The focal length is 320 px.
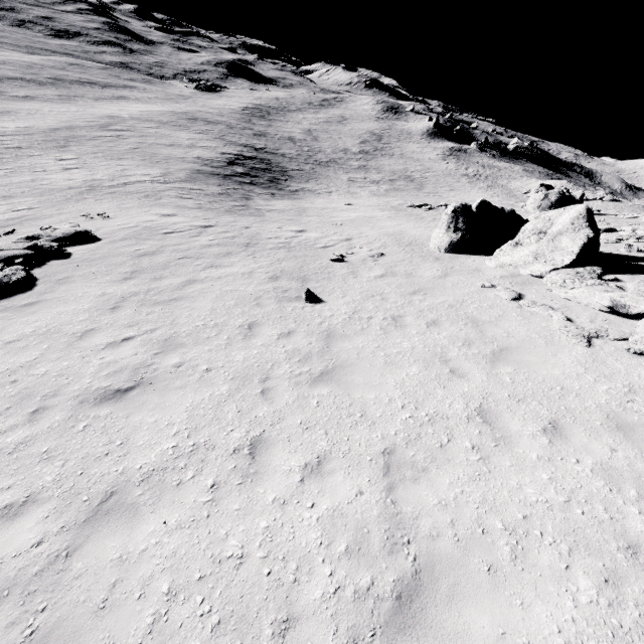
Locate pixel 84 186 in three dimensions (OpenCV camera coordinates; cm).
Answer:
(-1731, -984, 2342)

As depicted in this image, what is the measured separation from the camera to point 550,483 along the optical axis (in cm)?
479

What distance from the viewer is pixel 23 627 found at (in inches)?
134

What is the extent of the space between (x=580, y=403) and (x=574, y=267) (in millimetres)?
8738

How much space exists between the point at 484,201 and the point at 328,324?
428 inches

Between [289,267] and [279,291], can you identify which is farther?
[289,267]

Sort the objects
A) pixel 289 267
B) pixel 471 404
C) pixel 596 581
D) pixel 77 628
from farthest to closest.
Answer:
pixel 289 267
pixel 471 404
pixel 596 581
pixel 77 628

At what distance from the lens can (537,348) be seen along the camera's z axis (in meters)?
7.98

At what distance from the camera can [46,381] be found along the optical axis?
671cm

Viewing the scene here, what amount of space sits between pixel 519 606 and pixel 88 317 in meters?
10.8

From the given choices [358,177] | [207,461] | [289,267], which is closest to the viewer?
[207,461]

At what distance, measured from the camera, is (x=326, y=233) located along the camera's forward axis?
20.1m

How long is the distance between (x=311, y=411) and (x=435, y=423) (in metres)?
2.30

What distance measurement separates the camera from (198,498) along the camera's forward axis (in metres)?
4.65

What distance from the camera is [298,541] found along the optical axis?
4137 mm

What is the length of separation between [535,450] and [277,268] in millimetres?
10543

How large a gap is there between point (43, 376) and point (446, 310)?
10405 mm

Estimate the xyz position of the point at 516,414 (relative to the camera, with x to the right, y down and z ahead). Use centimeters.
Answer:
(366, 173, 606)

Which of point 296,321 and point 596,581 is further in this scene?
point 296,321

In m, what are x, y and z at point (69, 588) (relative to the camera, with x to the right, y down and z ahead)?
(-2.90, 3.06, 3.70)

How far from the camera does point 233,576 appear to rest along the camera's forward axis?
381 centimetres

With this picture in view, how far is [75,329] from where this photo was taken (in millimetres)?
8438

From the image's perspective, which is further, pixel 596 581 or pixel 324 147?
pixel 324 147
